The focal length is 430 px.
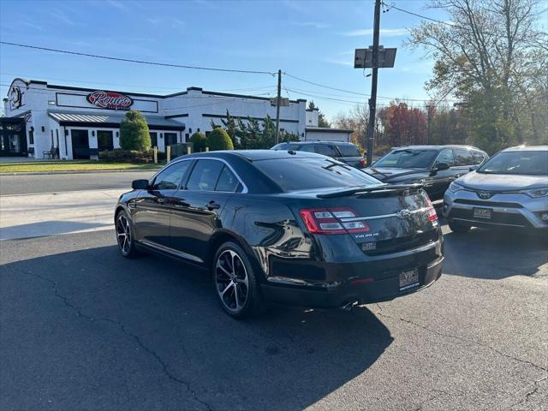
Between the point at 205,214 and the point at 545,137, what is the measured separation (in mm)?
28978

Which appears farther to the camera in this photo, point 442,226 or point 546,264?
point 442,226

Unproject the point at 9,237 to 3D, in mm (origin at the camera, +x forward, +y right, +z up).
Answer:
(7723, -4781, -581)

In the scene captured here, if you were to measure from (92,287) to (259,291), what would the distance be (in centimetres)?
241

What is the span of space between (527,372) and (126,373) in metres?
2.98

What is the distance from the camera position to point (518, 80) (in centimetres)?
2702

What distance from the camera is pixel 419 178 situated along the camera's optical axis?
9.74m

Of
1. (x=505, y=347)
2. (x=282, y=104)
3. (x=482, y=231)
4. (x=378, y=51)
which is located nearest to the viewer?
(x=505, y=347)

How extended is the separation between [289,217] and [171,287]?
2209 millimetres

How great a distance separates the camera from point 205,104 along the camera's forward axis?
139 feet

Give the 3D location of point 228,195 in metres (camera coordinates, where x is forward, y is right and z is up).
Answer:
(4.34, -0.47, 0.10)

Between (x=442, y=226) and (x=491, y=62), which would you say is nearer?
(x=442, y=226)

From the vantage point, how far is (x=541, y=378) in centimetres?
310

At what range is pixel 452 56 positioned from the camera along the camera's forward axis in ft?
97.8

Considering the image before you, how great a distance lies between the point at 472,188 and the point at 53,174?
21805 mm

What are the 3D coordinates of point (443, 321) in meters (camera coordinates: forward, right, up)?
(4.10, 1.63, -1.12)

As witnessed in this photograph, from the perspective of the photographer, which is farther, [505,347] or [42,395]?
[505,347]

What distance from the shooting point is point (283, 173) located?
441 cm

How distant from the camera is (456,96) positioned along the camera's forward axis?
30.9m

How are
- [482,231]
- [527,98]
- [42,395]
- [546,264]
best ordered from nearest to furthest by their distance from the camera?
[42,395], [546,264], [482,231], [527,98]

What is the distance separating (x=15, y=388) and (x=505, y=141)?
3118 cm

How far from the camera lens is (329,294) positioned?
342 cm

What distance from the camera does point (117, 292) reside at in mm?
4934
